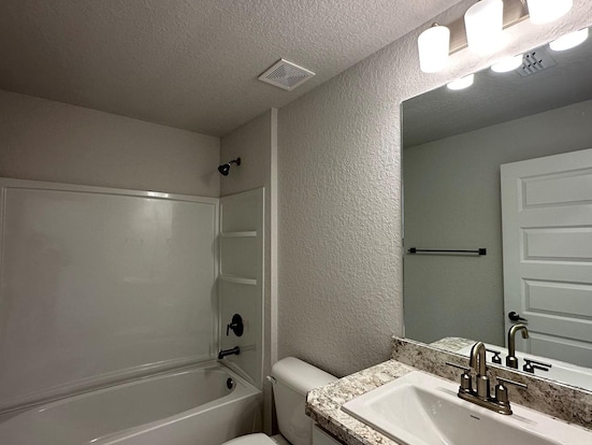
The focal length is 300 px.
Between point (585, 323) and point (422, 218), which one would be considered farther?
point (422, 218)

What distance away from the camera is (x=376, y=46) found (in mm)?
1482

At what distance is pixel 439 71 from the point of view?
130 centimetres

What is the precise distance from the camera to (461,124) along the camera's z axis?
1.28 m

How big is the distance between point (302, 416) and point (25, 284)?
187 cm

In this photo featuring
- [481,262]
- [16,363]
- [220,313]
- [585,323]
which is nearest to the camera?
[585,323]

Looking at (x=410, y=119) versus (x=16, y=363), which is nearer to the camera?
(x=410, y=119)

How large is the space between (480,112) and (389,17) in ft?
1.81

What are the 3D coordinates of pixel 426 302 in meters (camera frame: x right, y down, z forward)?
(0.57, 0.35, 1.32)

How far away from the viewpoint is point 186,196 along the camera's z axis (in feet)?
8.14

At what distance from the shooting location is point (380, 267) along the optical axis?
4.72ft

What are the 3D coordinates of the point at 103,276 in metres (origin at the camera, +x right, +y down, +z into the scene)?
(-1.39, 0.39, 2.10)

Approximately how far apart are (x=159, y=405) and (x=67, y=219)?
1.49 m

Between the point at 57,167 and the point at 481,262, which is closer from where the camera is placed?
the point at 481,262

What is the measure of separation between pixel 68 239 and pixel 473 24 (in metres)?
2.49

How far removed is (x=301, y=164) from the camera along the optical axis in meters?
1.92

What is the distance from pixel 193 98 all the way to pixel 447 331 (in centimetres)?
196

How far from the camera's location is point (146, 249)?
2.29m

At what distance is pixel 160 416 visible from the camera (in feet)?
6.94

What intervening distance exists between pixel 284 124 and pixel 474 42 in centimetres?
123

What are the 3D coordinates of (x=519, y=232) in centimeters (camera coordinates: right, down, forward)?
(81, 4, 110)

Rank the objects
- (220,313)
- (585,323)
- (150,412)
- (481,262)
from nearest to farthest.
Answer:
(585,323) < (481,262) < (150,412) < (220,313)

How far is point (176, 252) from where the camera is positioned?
2425 millimetres
